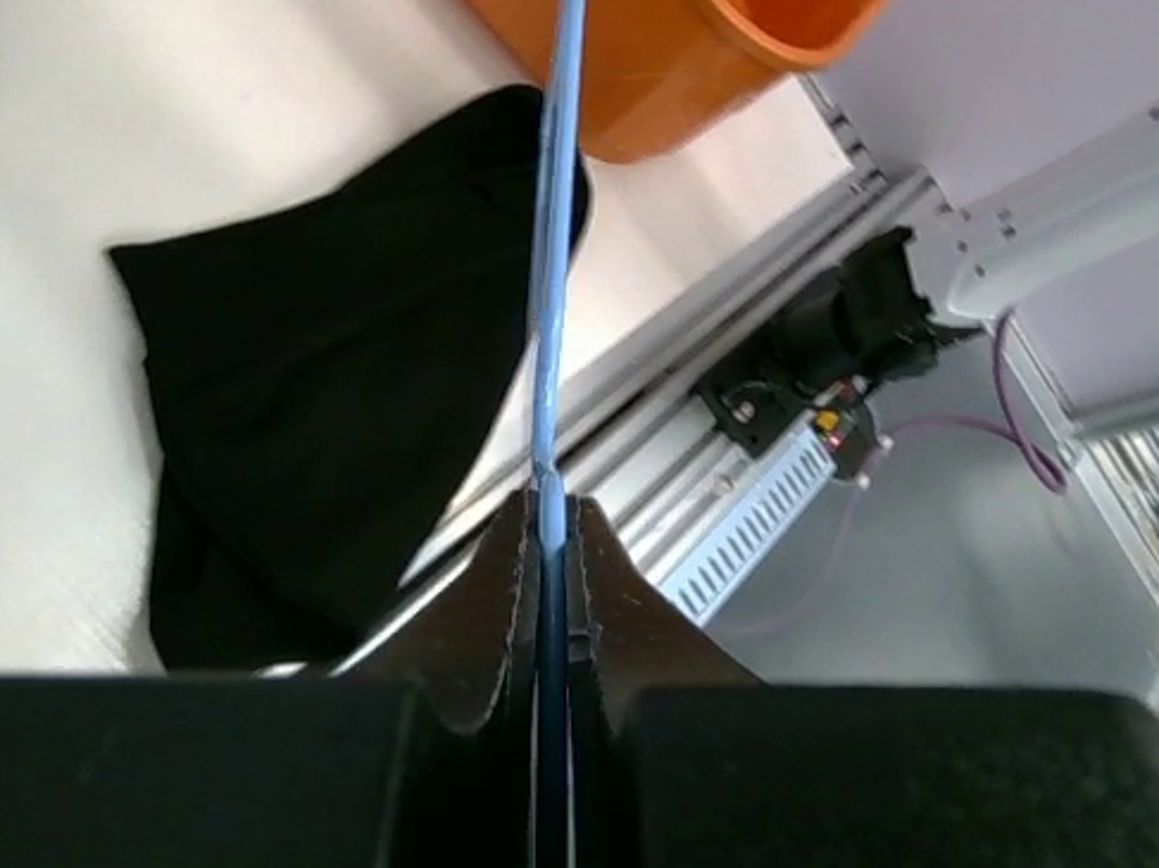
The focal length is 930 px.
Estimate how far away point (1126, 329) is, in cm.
83.0
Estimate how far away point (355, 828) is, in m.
0.032
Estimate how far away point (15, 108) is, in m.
0.436
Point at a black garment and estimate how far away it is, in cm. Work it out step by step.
Position in the image: (339, 336)
Edge pixels: (152, 402), (517, 362)
Apparent span = √((517 − 152)² + (402 − 362)²) = 367 px
True span ≈ 19.6 cm
Distance from the camera = focal length × true span ÷ apparent span = 930 × 19.6 ÷ 367 = 49.7 cm
